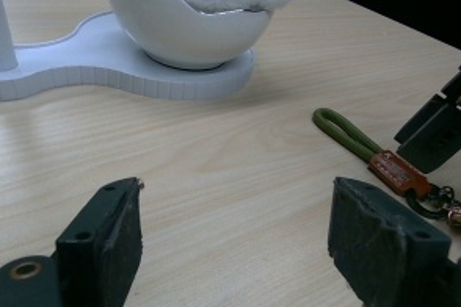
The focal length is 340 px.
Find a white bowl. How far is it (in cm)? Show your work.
Pixel: (190, 39)
Endpoints: (114, 15), (252, 46)
Span in the image = √((252 − 114)² + (46 − 15)²) = 141 px
Physical span ≈ 10.8 cm
Depth = focal length × physical span / span in the image = 340 × 10.8 / 141 = 26.0 cm
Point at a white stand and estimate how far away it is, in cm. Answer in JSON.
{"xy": [7, 71], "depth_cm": 23.7}
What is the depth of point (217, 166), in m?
0.220
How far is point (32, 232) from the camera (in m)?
0.160
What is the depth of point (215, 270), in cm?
16.3
